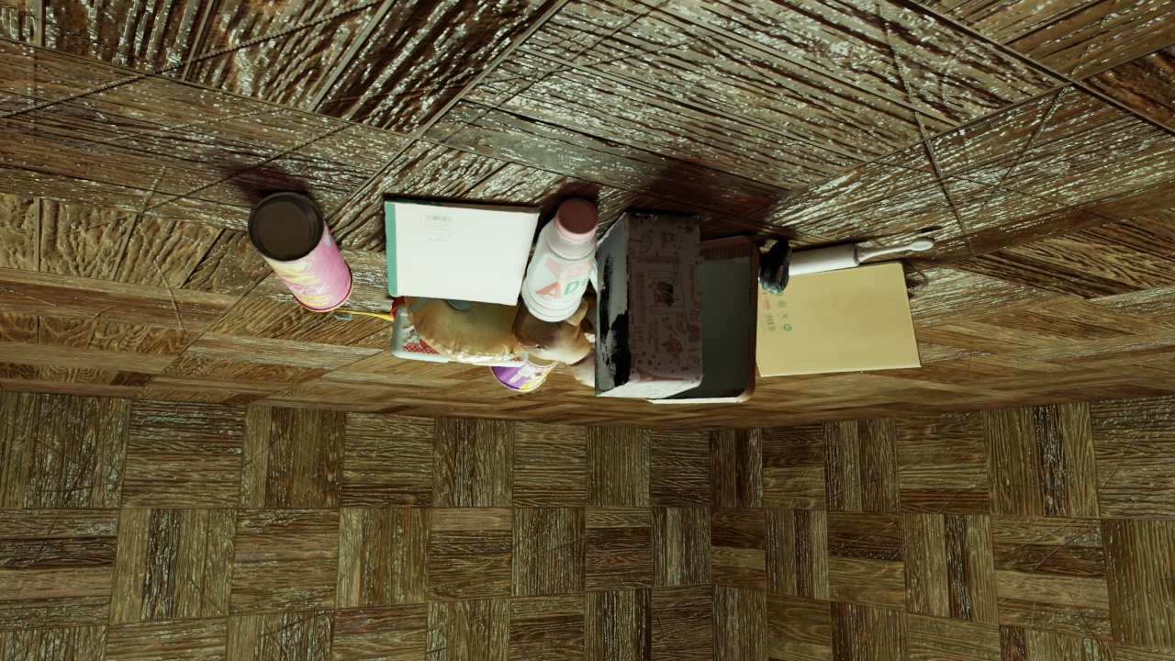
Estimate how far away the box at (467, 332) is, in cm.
121.9
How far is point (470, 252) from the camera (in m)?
0.891
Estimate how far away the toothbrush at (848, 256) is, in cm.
94.1
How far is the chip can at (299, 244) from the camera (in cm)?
87.5
